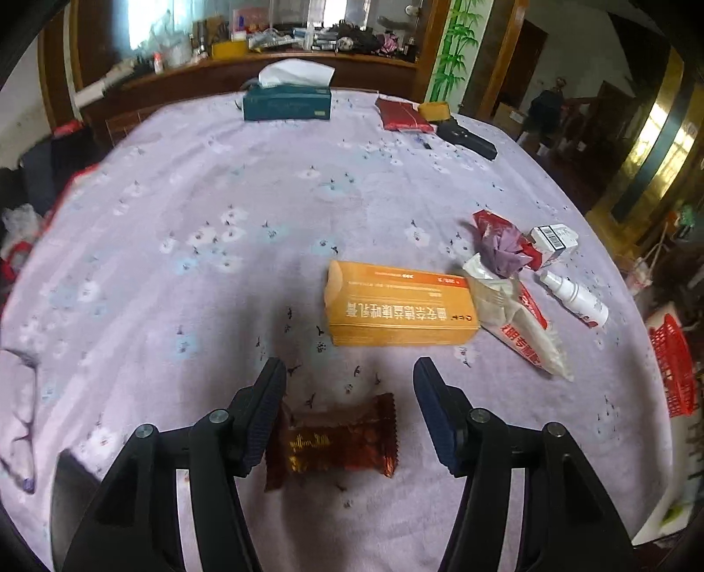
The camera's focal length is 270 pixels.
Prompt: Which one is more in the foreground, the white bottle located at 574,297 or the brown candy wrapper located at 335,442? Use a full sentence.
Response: Of the white bottle located at 574,297 and the brown candy wrapper located at 335,442, the shallower in depth is the brown candy wrapper.

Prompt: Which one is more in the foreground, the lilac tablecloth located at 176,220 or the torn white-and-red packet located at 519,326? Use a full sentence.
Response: Of the lilac tablecloth located at 176,220 and the torn white-and-red packet located at 519,326, the shallower in depth is the torn white-and-red packet.

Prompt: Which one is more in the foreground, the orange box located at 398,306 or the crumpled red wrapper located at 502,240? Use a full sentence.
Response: Of the orange box located at 398,306 and the crumpled red wrapper located at 502,240, the shallower in depth is the orange box.

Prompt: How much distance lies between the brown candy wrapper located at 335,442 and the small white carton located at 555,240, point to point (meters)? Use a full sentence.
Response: The brown candy wrapper located at 335,442 and the small white carton located at 555,240 are 0.287m apart.

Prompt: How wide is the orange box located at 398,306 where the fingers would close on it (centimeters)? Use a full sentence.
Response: To grasp the orange box located at 398,306, the gripper must open about 5.3cm.

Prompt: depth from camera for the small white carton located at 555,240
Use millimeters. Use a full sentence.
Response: In camera coordinates, the small white carton located at 555,240 has a depth of 229mm.

